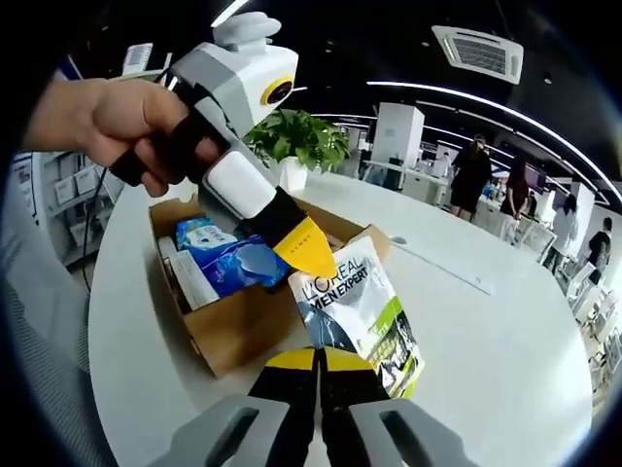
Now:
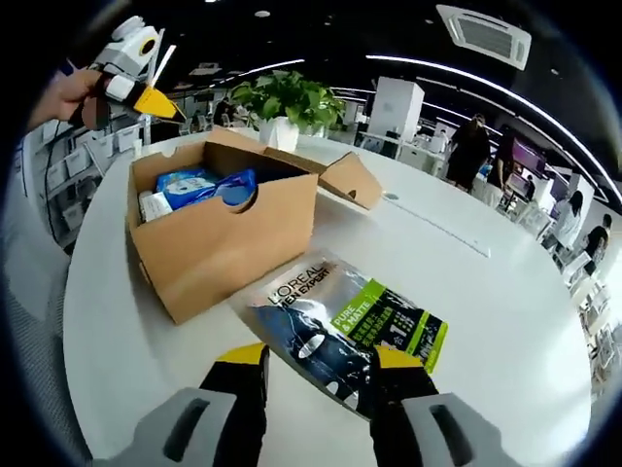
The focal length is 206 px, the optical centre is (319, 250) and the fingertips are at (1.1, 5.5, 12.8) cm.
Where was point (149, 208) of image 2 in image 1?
[179, 270]
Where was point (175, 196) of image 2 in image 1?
[199, 251]
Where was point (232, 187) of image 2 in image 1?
[254, 244]
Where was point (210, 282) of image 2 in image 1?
[248, 345]
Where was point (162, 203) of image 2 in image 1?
[192, 267]
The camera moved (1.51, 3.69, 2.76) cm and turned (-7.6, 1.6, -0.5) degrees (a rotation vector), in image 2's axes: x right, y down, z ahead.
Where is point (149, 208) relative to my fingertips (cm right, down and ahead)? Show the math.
Same point in image 1: (179, 270)
Lens distortion: too large to triangulate
Depth ~ 14.3 cm
Right of the camera ~ -16.2 cm
Down from the camera ~ -4.0 cm
From the fingertips = (right, down, depth) - fingertips = (-16.2, -4.0, 14.3) - (1.1, 5.5, 12.8) = (-17.3, -9.5, 1.5) cm
If I closed now, would that point be between the fingertips? no
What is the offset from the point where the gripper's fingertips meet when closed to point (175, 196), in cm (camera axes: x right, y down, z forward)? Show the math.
Same point in image 1: (199, 251)
Lens distortion: too large to triangulate
Depth ~ 21.9 cm
Right of the camera ~ -19.2 cm
Down from the camera ~ -7.3 cm
From the fingertips = (right, down, depth) - fingertips = (-19.2, -7.3, 21.9) - (1.1, 5.5, 12.8) = (-20.3, -12.8, 9.1) cm
If I closed now, would that point be between the fingertips? no
